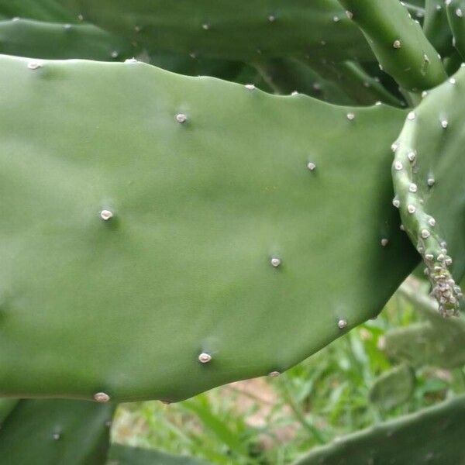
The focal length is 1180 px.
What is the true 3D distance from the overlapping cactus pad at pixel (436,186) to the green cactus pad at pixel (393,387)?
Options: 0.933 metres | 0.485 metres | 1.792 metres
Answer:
0.485 metres
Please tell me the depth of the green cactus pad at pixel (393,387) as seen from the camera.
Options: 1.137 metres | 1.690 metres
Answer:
1.137 metres
